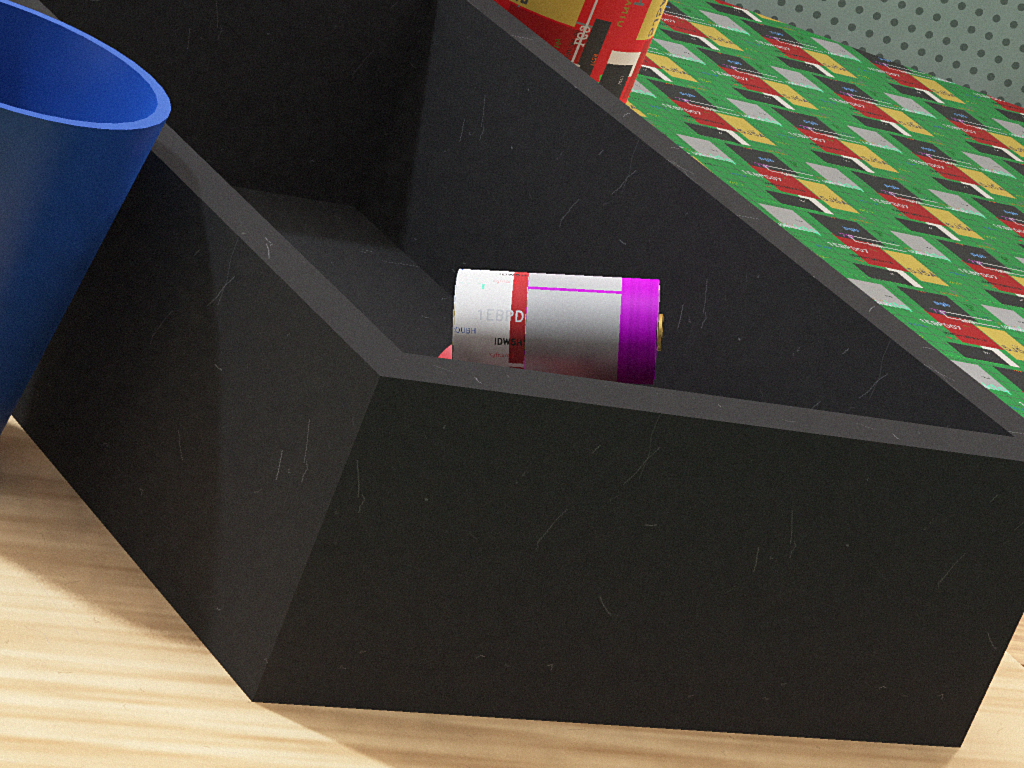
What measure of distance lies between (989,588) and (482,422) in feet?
0.524

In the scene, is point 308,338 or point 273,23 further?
point 273,23

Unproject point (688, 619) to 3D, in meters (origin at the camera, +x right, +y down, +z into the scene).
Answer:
(0.038, 0.051, 0.789)

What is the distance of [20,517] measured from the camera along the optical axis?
0.777 meters

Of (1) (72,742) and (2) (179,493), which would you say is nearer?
(1) (72,742)

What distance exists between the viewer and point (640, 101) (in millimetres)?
3898

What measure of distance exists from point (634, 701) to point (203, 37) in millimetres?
290

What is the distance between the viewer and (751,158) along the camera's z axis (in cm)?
385.2

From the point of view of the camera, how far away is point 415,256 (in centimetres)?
103.1

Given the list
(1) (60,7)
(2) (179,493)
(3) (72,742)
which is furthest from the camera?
(1) (60,7)

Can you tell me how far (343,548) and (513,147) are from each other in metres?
0.290

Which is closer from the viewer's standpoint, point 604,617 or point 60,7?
point 604,617

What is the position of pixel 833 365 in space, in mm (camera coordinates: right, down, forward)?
(78, -5, 887)

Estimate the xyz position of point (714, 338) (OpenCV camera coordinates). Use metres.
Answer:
(0.051, -0.012, 0.923)

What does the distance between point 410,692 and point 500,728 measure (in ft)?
0.078

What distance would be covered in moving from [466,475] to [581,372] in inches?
6.26

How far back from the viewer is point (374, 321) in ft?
3.186

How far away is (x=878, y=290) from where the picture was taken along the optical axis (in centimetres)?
356.0

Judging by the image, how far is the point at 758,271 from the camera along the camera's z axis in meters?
0.912

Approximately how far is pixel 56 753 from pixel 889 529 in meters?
0.213

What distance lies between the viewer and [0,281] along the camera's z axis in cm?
75.2

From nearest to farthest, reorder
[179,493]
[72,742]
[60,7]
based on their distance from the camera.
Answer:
[72,742], [179,493], [60,7]

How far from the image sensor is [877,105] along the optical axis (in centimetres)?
431.0
